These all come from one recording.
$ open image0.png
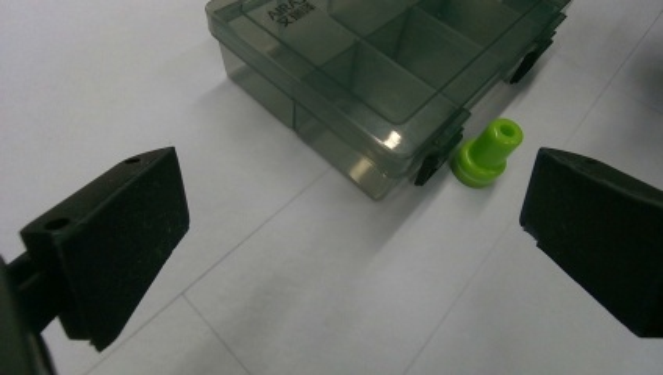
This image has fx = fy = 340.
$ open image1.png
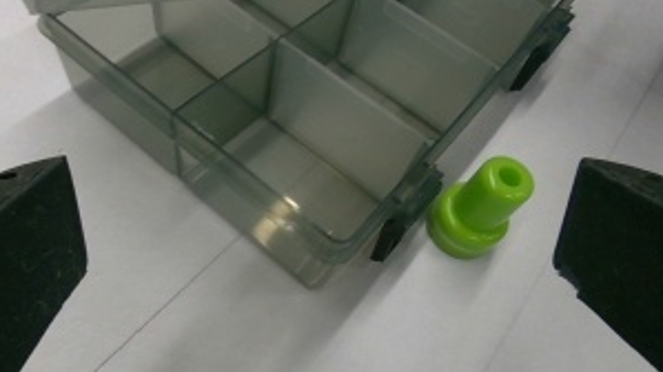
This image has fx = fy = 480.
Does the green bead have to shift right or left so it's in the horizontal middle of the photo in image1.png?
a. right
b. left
b
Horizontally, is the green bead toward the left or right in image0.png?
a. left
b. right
b
